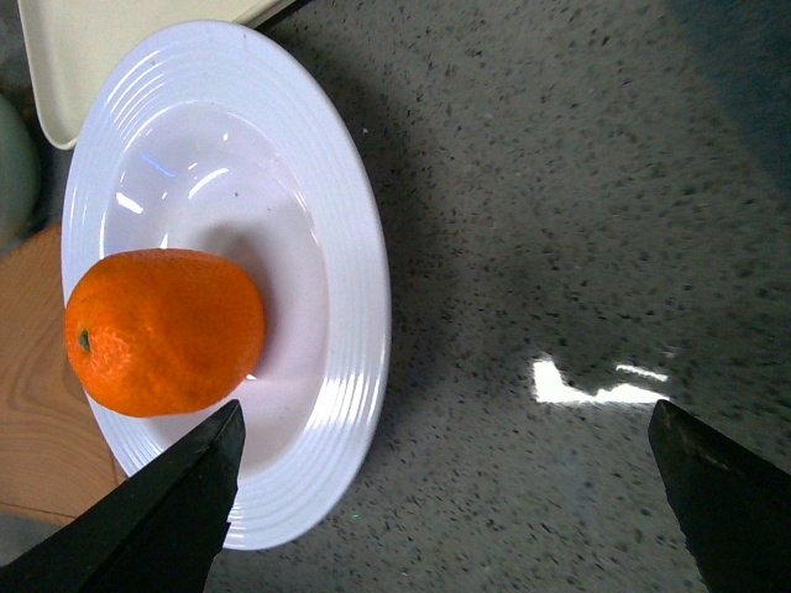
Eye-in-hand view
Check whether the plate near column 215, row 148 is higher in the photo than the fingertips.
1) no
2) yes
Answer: 2
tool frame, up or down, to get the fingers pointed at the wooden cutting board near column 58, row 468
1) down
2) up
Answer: 1
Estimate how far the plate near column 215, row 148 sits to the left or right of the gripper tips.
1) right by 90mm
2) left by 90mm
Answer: 2
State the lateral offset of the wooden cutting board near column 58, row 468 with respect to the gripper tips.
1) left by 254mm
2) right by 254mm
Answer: 1
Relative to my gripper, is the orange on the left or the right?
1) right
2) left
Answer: 2
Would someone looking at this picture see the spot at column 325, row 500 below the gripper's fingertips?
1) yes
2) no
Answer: 1
